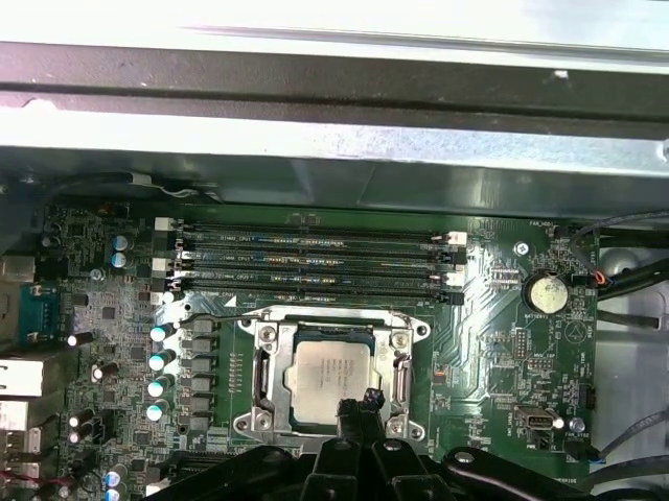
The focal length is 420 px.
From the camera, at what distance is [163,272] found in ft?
0.682

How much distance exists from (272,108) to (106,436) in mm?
216

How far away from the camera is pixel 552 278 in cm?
22.1

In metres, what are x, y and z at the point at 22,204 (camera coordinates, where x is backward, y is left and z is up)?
(-0.175, 0.133, 0.022)

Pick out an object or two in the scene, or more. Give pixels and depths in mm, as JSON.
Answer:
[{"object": "metal socket bracket", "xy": [261, 360], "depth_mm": 221}, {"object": "cpu", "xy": [330, 370], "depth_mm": 217}, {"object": "green motherboard", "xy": [491, 344], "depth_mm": 226}]

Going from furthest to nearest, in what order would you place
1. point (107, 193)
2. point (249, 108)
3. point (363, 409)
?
point (107, 193) → point (363, 409) → point (249, 108)

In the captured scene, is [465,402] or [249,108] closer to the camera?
[249,108]

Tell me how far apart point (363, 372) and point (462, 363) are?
0.183 ft

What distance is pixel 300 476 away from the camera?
4.27 inches

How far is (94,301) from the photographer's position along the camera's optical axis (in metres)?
0.225

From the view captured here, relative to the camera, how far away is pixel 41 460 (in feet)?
0.692

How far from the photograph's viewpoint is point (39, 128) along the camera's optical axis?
75mm

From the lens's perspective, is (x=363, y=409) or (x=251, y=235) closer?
(x=363, y=409)

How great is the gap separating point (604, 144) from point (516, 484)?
0.079 m

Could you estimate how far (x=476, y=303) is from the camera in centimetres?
22.6

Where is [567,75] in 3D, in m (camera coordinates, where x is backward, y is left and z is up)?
(-0.073, -0.042, 0.032)

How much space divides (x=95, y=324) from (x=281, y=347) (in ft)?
0.341

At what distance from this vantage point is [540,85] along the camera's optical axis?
0.074 metres
